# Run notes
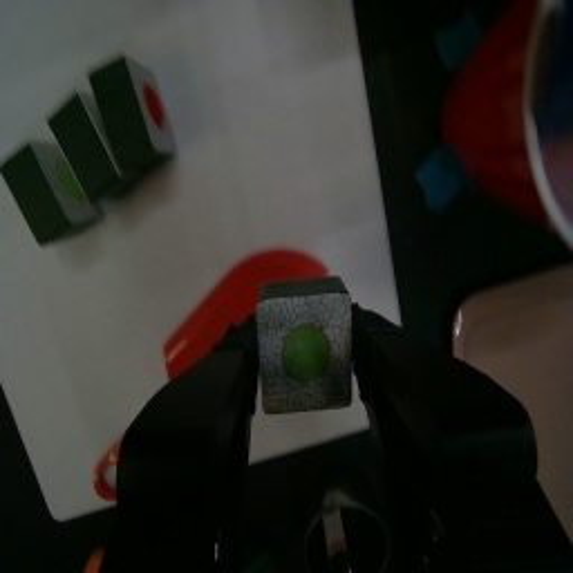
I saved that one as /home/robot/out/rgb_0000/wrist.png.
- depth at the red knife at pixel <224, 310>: 8.8 inches
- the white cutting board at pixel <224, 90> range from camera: 7.8 inches
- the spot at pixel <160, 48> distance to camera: 7.6 inches
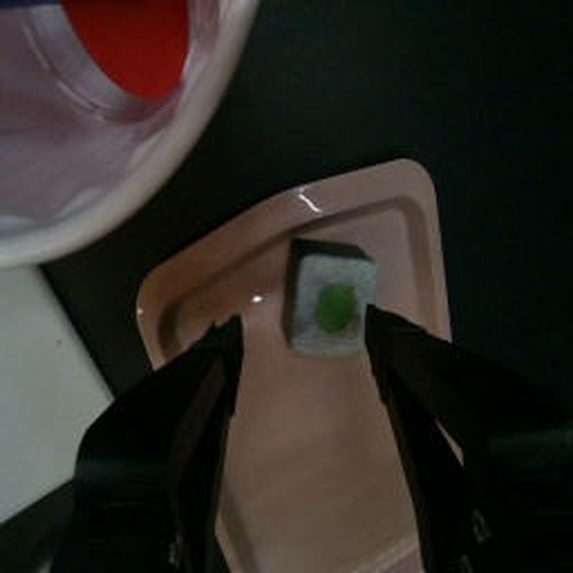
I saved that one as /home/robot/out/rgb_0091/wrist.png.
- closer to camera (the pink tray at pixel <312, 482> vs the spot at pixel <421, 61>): The spot at pixel <421, 61>
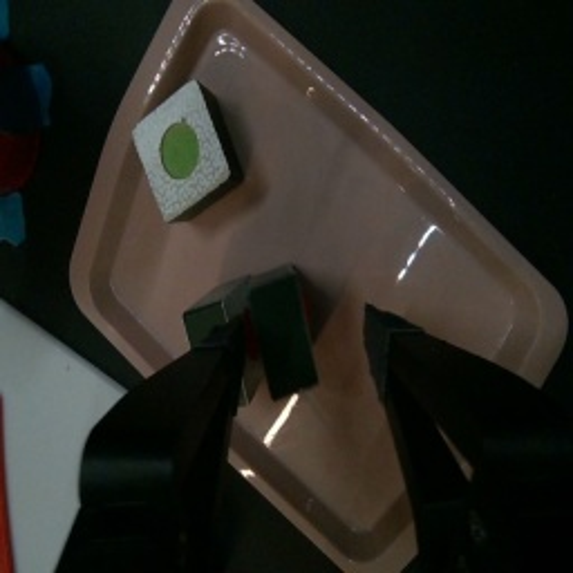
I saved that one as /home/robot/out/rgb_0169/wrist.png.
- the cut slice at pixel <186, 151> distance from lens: 6.0 inches
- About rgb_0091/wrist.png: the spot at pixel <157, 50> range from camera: 5.4 inches
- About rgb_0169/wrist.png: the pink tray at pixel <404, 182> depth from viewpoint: 6.3 inches
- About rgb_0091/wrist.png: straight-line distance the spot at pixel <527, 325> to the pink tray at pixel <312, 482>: 5.8 inches
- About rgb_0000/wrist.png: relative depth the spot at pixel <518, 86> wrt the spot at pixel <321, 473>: -5.3 inches
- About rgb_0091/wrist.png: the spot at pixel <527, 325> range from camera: 8.3 inches
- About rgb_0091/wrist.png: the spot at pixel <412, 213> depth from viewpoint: 6.7 inches
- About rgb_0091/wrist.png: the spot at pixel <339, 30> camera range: 5.8 inches
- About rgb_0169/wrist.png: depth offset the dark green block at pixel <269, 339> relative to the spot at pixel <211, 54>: -1.3 inches
